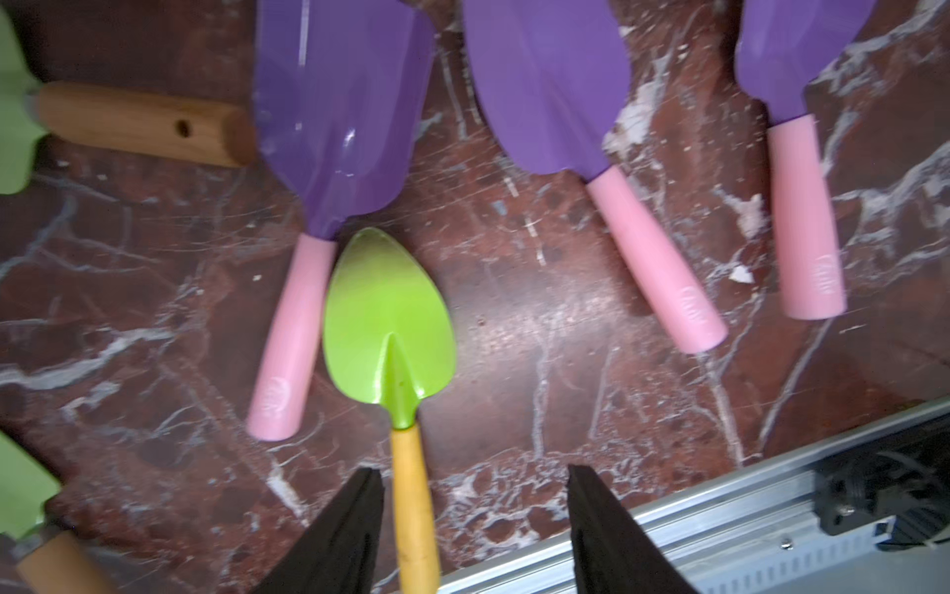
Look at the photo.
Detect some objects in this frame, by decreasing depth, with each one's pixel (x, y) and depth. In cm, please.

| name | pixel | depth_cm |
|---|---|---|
| green trowel | [389, 342] | 19.4 |
| purple shovel | [783, 45] | 16.3 |
| purple shovel | [551, 78] | 16.2 |
| purple shovel | [341, 85] | 14.8 |

